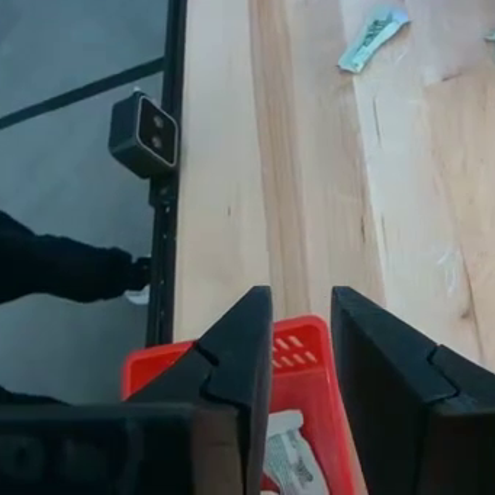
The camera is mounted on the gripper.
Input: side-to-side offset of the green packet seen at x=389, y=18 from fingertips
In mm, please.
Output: Close to 78mm right.
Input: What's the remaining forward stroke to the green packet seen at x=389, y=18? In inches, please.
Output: 10.7in or so.
